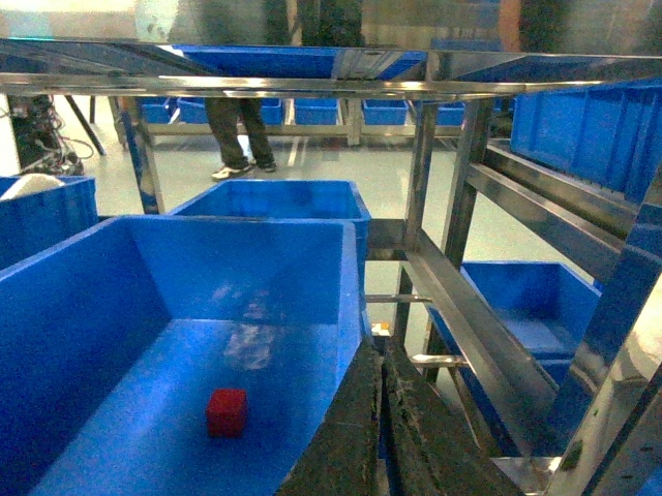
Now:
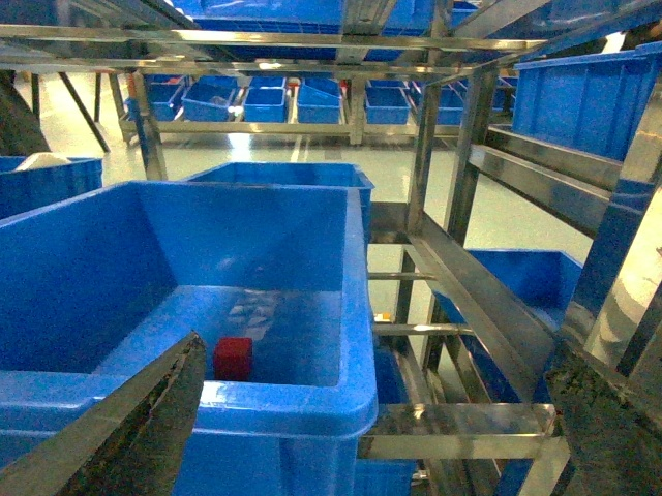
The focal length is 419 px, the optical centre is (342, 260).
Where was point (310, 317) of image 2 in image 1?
[307, 356]
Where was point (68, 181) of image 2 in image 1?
[61, 204]
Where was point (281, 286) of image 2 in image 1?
[277, 320]
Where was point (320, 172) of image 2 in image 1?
[316, 189]
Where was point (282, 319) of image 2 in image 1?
[278, 359]
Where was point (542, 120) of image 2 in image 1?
[541, 136]
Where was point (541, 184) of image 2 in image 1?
[540, 215]
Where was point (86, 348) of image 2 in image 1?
[78, 396]
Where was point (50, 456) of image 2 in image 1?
on the gripper
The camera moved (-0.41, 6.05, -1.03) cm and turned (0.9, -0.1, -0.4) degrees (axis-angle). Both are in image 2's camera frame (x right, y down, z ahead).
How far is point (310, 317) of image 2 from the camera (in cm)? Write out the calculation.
Same point in image 1: (307, 356)
Lens distortion: small
With the camera's turn undone = (307, 356) rotated by (-0.9, 0.1, 0.4) degrees = (307, 363)
Shift in y = 363 − 317 = 46 px
Pixels from centre = 363 − 260 = 103 px
Depth = (focal length × move down − pixels from centre × move ahead) / shift = (419 × 6.05 − 103 × (-1.03)) / 46 = (2534.95 − (-106.09)) / 46 = 2641.04 / 46 = 57.4 cm
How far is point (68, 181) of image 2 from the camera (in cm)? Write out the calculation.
Same point in image 1: (61, 204)
Lens distortion: small
With the camera's turn undone = (61, 204) rotated by (-0.9, 0.1, 0.4) degrees = (63, 209)
Shift in y = 209 − 181 = 28 px
Pixels from centre = 209 − 260 = -51 px
Depth = (focal length × move down − pixels from centre × move ahead) / shift = (419 × 6.05 − (-51) × (-1.03)) / 28 = (2534.95 − 52.53) / 28 = 2482.42 / 28 = 88.7 cm
